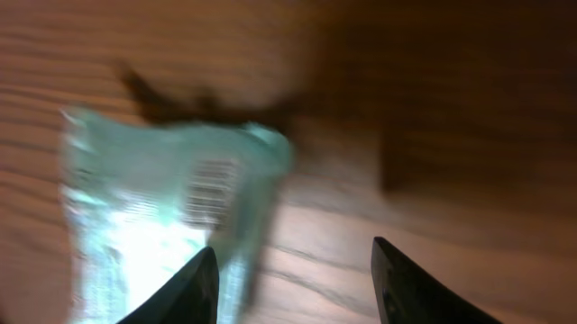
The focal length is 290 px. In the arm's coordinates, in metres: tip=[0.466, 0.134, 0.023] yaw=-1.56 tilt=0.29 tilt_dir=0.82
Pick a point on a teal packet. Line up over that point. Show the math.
Teal packet: pixel (169, 188)
Spot straight below the gripper: (301, 226)
Error right in the picture ≈ -0.059 m
Error up in the picture ≈ 0.014 m
Picture right, in the arm's axes = (cos(yaw), sin(yaw)) = (cos(-1.56), sin(-1.56)) = (0.011, -1.000)
Picture up, in the arm's axes = (-sin(yaw), cos(yaw)) = (1.000, 0.011)
Move = error right × picture right + error up × picture up = -0.059 × (0.011, -1.000) + 0.014 × (1.000, 0.011) = (0.013, 0.059) m
New position = tip + move = (0.466, 0.134) + (0.013, 0.059) = (0.479, 0.193) m
Length of the move = √(0.013² + 0.059²) = 0.060 m
Lined up already (within 0.02 m)? 0.060 ≥ 0.02, so no
